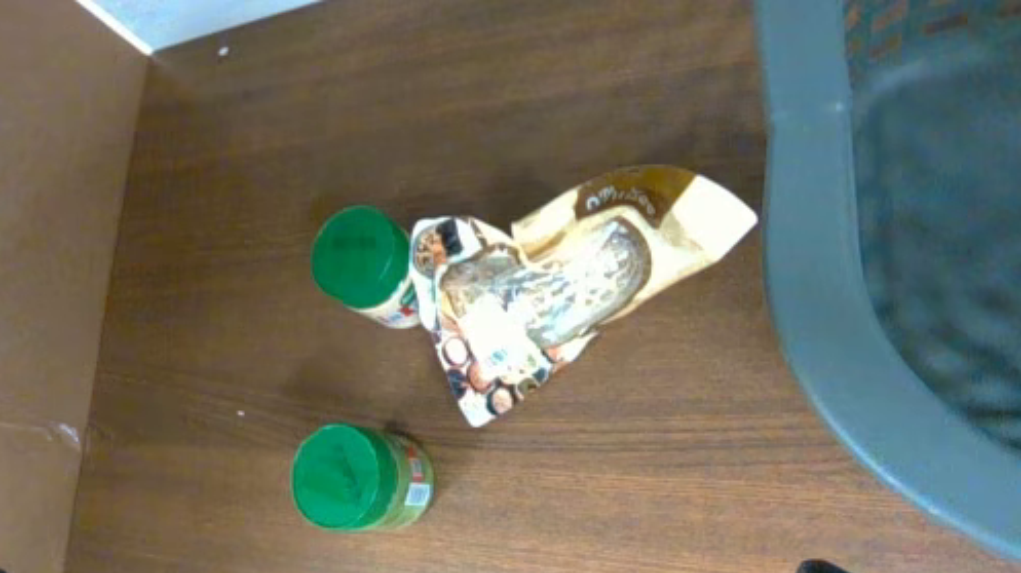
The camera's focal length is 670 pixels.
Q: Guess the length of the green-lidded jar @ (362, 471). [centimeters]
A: Estimated 9.6 centimeters.
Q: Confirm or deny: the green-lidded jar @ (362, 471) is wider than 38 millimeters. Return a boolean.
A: True
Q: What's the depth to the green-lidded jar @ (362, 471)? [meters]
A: Estimated at 0.411 meters.
